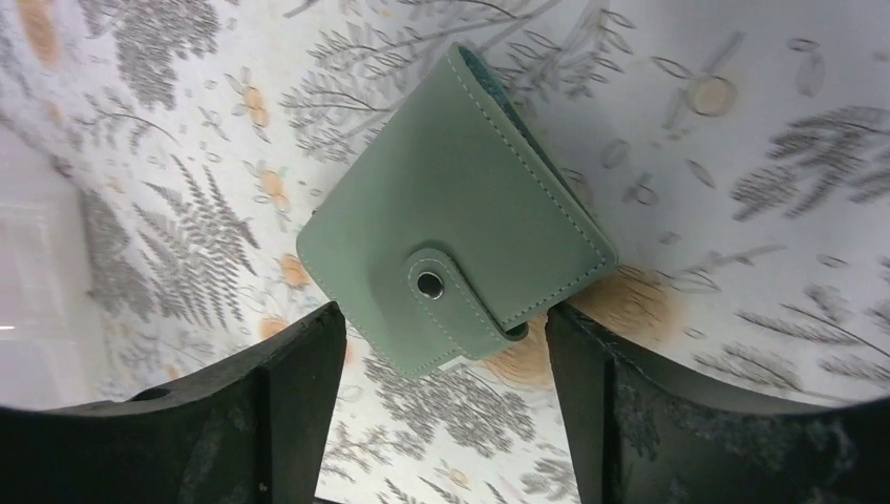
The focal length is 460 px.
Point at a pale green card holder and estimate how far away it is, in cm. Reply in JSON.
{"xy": [451, 221], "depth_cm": 13.1}
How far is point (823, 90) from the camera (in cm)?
9.6
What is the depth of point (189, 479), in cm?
6.1
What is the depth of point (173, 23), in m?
0.198
